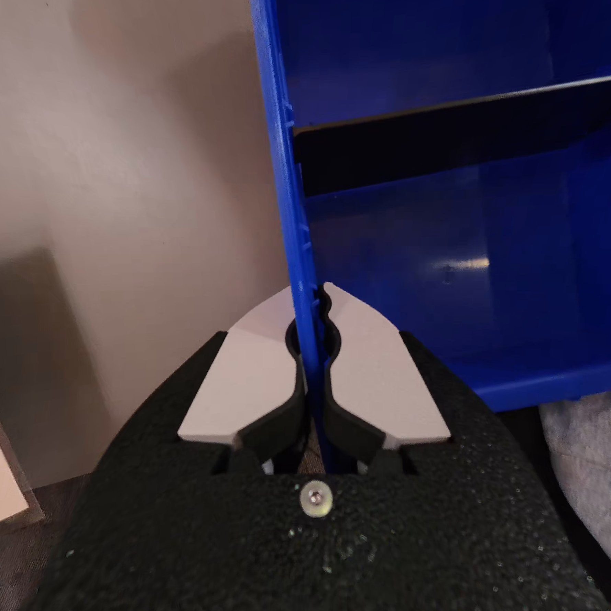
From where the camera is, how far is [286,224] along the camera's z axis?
95 mm

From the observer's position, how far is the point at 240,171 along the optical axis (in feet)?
0.64

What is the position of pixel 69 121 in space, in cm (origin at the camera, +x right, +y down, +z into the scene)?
(-15.9, -12.3, 19.1)

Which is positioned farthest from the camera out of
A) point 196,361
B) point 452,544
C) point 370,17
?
point 370,17

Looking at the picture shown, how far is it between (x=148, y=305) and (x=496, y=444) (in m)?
0.20

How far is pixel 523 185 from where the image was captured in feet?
0.61

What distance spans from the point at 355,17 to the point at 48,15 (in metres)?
0.20

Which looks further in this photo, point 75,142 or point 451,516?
point 75,142

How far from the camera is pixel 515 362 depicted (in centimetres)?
16.9

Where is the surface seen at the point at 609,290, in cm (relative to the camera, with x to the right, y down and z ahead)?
(19.5, -0.9, 17.2)

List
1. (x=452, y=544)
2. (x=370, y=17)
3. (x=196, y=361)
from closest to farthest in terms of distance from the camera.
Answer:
(x=452, y=544), (x=196, y=361), (x=370, y=17)

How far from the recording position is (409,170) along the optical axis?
169mm

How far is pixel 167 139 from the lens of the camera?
7.58 inches

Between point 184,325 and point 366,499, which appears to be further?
point 184,325

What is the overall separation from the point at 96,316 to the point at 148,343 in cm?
3.9

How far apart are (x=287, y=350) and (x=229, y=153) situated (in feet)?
0.55

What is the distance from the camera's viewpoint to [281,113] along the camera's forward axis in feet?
0.32

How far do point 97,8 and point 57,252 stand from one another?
167mm

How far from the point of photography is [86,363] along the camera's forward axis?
0.19 meters

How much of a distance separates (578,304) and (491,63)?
17.7cm

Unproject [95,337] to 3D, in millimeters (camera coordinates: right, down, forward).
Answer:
(-141, 21, 189)

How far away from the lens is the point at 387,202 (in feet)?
0.60

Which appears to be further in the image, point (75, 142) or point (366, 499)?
point (75, 142)
